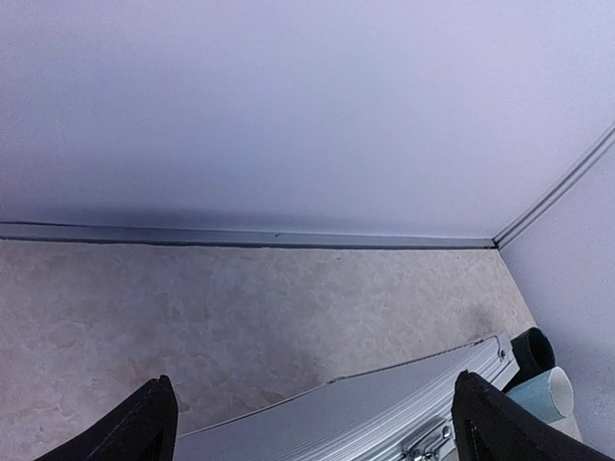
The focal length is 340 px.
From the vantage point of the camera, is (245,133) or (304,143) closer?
(245,133)

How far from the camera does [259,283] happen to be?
42.5 cm

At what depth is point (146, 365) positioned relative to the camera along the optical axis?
30.1 centimetres

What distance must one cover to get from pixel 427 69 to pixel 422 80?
0.047 ft

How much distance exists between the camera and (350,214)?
52.3cm

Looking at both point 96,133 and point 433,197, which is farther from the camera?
point 433,197

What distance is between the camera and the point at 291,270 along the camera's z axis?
460mm

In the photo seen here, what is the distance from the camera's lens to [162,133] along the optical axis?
307 millimetres

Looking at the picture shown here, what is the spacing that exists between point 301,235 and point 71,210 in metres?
0.327

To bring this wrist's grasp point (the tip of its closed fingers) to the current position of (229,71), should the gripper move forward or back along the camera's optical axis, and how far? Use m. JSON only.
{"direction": "forward", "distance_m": 0.182}

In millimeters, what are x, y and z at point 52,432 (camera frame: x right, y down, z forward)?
(-238, 187, 212)

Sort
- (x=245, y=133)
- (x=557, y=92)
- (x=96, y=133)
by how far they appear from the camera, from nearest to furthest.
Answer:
1. (x=96, y=133)
2. (x=245, y=133)
3. (x=557, y=92)

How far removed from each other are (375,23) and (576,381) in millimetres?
878

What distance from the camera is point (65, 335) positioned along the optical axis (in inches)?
10.82

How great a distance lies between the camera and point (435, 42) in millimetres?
300

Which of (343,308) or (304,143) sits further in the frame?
(343,308)

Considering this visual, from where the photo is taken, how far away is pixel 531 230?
76.4 cm

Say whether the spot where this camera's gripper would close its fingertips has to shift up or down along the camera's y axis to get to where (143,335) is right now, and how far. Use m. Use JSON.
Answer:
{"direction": "down", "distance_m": 0.059}

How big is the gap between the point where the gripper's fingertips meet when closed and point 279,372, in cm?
29.0

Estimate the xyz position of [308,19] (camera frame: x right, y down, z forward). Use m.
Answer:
(0.000, -0.182, 0.253)

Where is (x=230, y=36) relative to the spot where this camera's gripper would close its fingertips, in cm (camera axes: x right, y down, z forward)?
(-6.7, -21.3, 15.3)

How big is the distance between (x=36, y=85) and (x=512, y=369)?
42.5 cm

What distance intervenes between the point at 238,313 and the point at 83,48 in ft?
1.055

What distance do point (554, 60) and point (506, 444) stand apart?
0.505m

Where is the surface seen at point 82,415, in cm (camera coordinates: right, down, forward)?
(-21.4, 17.4, 23.8)

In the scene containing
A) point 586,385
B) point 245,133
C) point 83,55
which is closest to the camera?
point 83,55

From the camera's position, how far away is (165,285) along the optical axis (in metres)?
0.365
